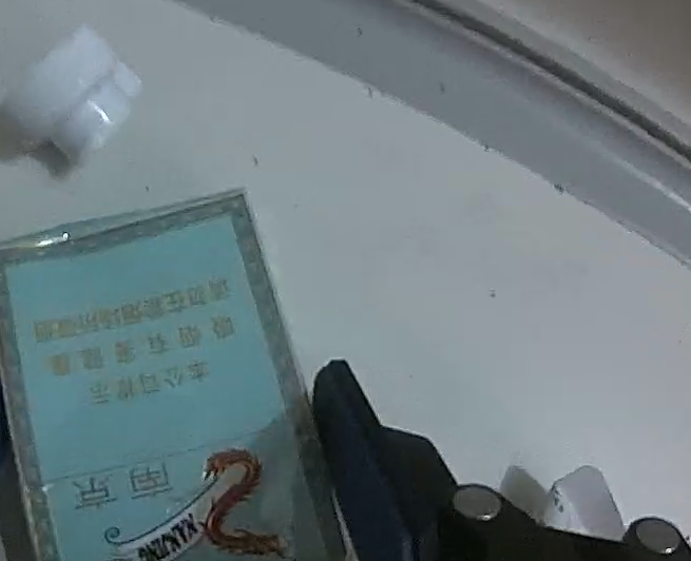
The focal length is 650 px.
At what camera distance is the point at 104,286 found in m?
0.114

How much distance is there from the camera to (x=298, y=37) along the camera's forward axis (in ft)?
0.573

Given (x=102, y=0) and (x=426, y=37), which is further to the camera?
(x=426, y=37)

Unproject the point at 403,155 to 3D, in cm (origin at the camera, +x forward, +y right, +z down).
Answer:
(16.6, 1.6, -3.2)

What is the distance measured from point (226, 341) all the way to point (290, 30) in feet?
0.331

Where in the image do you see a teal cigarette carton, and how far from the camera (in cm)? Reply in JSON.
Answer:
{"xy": [171, 449], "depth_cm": 10.9}

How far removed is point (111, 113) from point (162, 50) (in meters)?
0.032

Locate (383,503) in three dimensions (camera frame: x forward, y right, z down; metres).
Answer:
(0.090, 0.007, 0.032)

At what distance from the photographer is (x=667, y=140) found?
201 millimetres

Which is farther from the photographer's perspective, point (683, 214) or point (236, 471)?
point (683, 214)

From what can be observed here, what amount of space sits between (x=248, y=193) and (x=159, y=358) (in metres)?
0.052

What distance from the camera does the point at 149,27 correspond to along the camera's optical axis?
0.534 ft

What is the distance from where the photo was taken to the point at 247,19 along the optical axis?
0.173 m

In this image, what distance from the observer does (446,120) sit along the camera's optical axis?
17.5cm

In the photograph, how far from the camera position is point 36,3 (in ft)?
0.516

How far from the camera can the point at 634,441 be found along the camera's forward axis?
154 mm

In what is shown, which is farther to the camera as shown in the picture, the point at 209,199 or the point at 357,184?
the point at 357,184

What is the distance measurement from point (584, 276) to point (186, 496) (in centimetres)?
11.6
